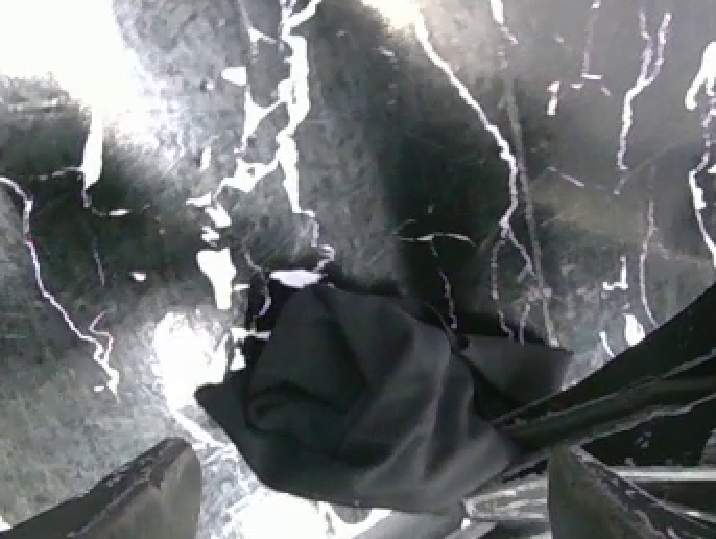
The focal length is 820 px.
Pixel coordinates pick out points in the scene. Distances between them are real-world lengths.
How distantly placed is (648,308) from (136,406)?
163 mm

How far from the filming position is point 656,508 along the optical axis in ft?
0.345

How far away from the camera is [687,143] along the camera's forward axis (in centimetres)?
24.7

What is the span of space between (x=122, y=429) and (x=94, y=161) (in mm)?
59

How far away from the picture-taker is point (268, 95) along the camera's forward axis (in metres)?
0.177

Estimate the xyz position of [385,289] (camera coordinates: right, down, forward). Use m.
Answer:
(0.007, 0.005, 0.206)

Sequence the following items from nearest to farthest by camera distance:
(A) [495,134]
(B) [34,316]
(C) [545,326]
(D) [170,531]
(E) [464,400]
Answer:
(D) [170,531]
(B) [34,316]
(E) [464,400]
(A) [495,134]
(C) [545,326]

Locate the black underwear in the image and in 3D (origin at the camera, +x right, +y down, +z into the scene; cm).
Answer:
[364,393], at (0.1, 2.7, 17.4)

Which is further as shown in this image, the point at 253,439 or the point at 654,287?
the point at 654,287

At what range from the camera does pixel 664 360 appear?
17.1 cm

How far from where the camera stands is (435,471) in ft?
0.574

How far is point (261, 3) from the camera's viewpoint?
0.172 meters

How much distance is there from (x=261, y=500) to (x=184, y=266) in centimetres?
6.6

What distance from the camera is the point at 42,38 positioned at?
0.153 m

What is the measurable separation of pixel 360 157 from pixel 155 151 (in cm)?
4.8

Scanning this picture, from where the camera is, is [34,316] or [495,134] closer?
[34,316]

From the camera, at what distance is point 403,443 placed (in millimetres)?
167

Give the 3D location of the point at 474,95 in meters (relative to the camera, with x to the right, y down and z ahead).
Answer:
(0.029, -0.042, 0.204)
